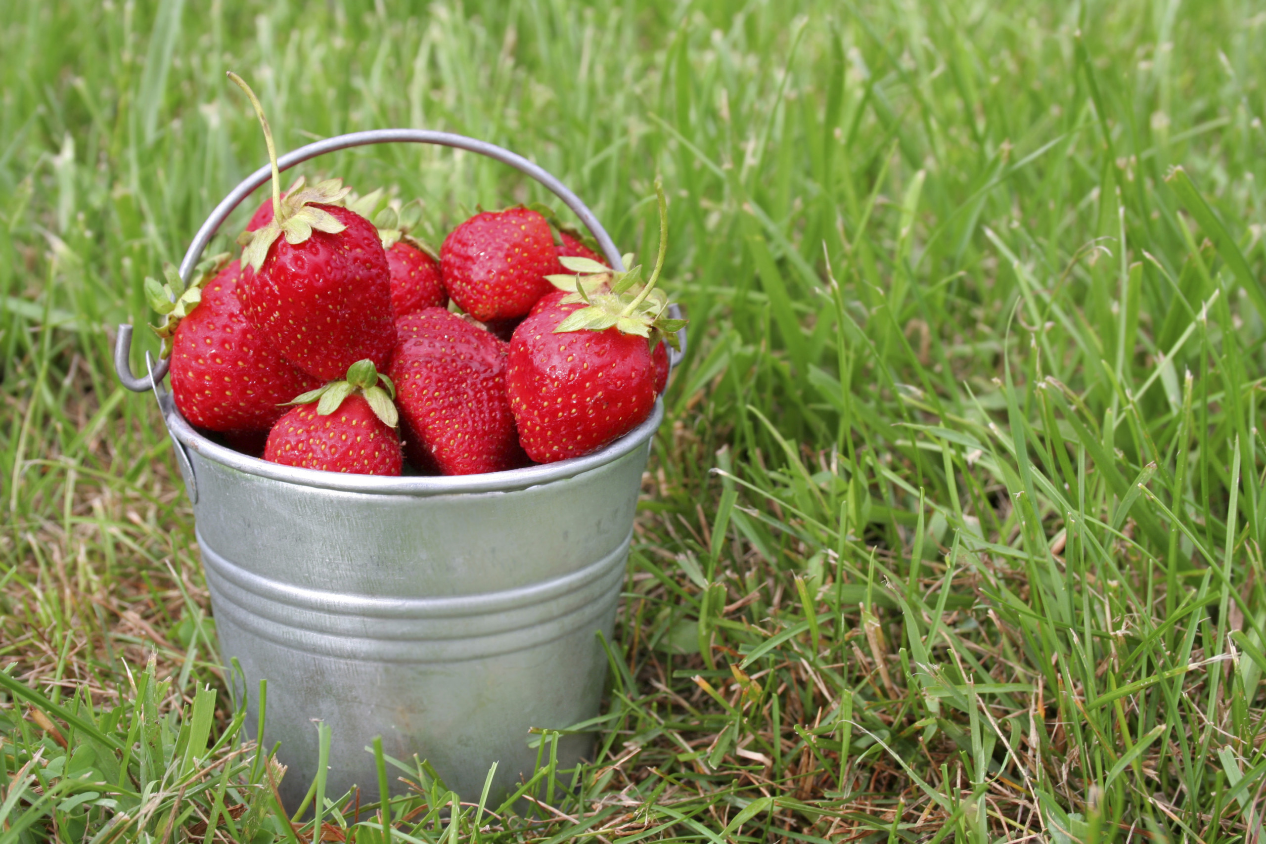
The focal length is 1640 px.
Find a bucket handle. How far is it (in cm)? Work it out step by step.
Location: (347, 145)
Endpoints: (119, 327), (550, 175)
Apparent size = √((550 - 119)² + (327 - 175)²) = 457 px
True size ≈ 10.0 cm
Depth = focal length · true size / apparent size = 1640 · 10.0 / 457 = 35.9 cm
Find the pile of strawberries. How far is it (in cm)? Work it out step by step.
Location: (400, 340)
Endpoints: (157, 329), (666, 352)
Apparent size = √((666 - 157)² + (352 - 329)²) = 510 px
True size ≈ 10.8 cm
Depth = focal length · true size / apparent size = 1640 · 10.8 / 510 = 34.7 cm
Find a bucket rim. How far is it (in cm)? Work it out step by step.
Location: (409, 481)
Endpoints: (174, 435), (641, 447)
Apparent size = √((641 - 174)² + (447 - 435)²) = 467 px
True size ≈ 9.4 cm
Depth = focal length · true size / apparent size = 1640 · 9.4 / 467 = 33.0 cm
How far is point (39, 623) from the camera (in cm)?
40.1
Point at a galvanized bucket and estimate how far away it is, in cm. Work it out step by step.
Location: (409, 580)
Endpoints: (202, 231), (525, 772)
Apparent size = √((525 - 202)² + (772 - 231)²) = 630 px
True size ≈ 13.5 cm
Depth = focal length · true size / apparent size = 1640 · 13.5 / 630 = 35.1 cm
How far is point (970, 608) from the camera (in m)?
0.387
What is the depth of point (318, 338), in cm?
33.7
